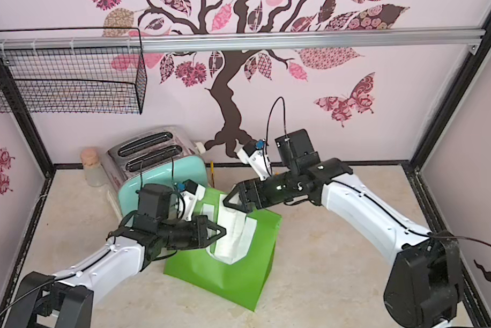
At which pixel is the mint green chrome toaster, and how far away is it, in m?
(167, 155), 1.004 m
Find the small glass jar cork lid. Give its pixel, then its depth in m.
(91, 157), 1.105 m
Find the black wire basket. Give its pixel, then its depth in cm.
(2, 81), 97.8 cm
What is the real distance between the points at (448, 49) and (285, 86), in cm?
42.7
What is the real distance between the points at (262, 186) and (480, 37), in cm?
66.4
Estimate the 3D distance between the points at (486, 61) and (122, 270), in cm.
100.7
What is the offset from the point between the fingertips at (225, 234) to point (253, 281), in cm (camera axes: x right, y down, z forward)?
6.3, 10.4, -0.9
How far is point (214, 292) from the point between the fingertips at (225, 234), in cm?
14.2
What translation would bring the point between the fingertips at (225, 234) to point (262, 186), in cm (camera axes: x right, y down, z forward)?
7.7, -10.5, -6.9
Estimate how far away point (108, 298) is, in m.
0.570
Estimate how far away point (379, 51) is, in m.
1.006
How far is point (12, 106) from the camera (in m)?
1.046
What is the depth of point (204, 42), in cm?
93.8
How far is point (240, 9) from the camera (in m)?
0.907
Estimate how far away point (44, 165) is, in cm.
122.0
